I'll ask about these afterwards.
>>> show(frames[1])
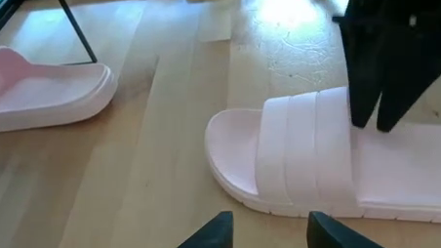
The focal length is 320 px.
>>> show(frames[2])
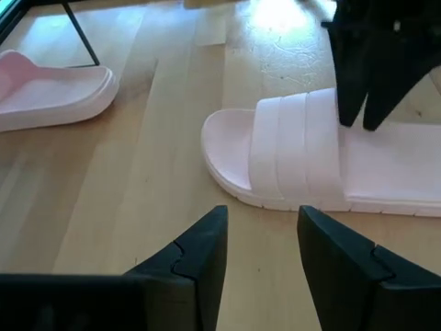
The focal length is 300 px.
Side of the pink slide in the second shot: left.
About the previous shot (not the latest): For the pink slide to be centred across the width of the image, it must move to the right.
